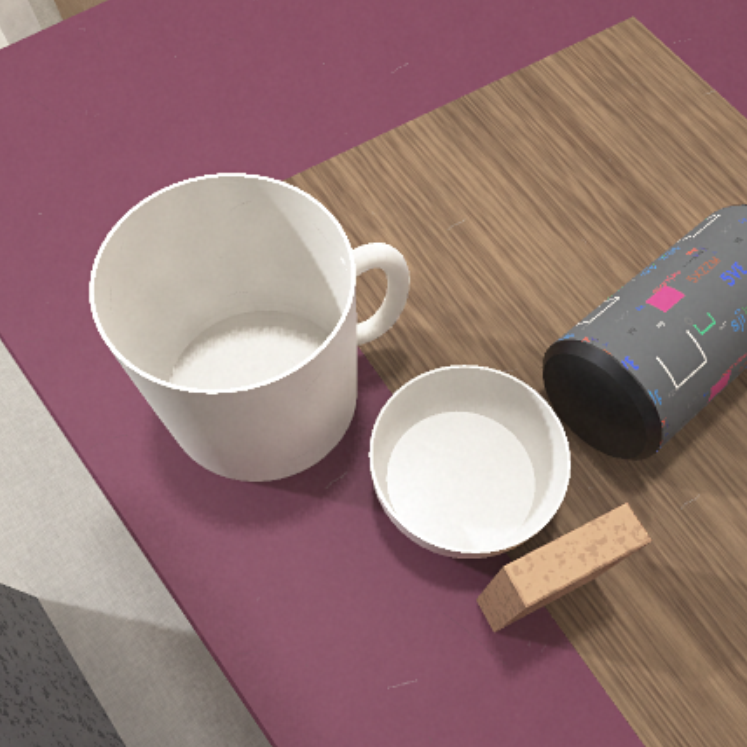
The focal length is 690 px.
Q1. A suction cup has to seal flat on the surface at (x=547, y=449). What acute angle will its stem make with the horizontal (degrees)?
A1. 13

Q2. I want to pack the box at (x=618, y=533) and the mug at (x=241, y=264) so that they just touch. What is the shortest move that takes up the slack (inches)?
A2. 4

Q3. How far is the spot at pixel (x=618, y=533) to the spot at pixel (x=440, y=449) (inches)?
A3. 4

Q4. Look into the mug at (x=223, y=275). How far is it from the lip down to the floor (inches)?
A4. 4

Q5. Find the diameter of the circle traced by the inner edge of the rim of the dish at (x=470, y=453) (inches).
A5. 3

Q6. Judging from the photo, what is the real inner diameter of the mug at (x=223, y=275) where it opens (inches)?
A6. 4

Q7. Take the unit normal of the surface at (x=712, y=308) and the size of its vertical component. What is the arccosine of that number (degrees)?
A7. 11

